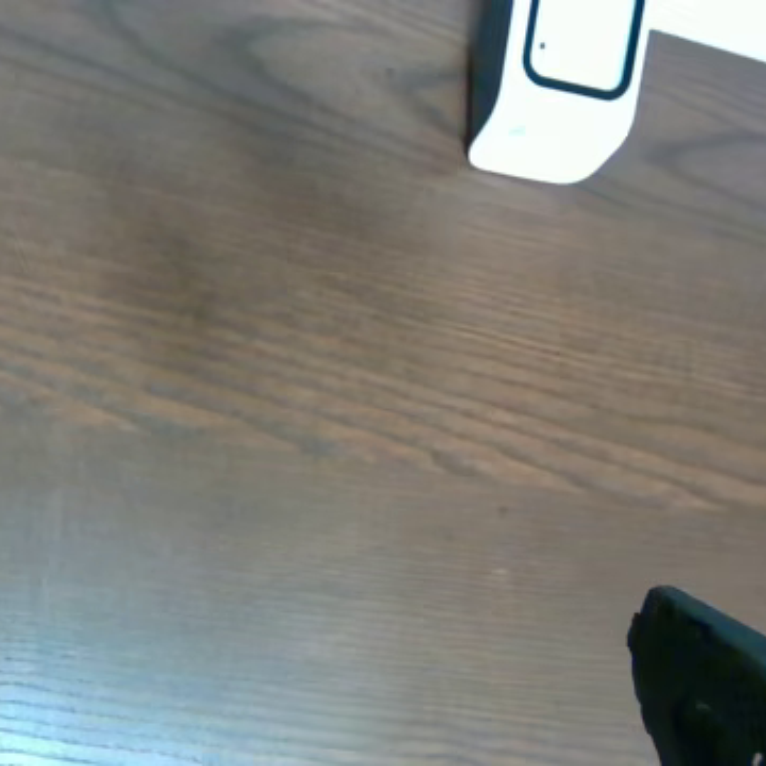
Q1. In the gripper frame, how far must I translate up or down so I'm aligned with the white barcode scanner?
A1. up by 69 mm

Q2. State whether the white barcode scanner appears left or right of the gripper.
A2. right

Q3. How much approach distance remains between the fingertips and the white barcode scanner?
A3. 374 mm

